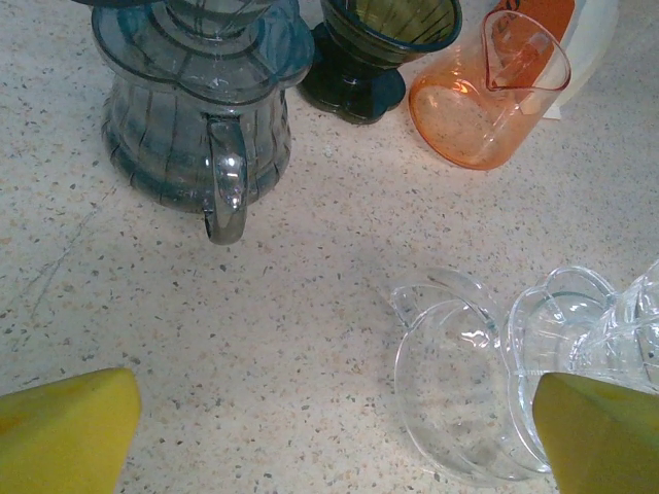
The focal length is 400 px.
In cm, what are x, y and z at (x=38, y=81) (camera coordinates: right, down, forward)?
(-17.7, -10.0, 24.1)

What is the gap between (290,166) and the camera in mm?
279

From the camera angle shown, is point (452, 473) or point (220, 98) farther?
point (452, 473)

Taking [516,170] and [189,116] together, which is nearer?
[189,116]

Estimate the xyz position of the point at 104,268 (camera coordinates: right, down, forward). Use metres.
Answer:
(-0.122, 0.012, 0.215)

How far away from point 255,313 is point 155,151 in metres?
0.10

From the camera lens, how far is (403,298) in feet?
0.89

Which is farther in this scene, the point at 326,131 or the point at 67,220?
the point at 326,131

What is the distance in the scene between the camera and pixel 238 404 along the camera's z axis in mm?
212

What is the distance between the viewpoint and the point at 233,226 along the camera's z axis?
0.607 ft

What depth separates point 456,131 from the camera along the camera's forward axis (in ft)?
1.14

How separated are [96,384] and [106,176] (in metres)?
0.19

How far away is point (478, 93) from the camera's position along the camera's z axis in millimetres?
367

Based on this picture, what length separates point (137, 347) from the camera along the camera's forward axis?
20.7cm

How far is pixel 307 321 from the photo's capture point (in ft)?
0.79

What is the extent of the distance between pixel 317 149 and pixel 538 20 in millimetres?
258

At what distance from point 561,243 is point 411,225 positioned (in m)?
0.15
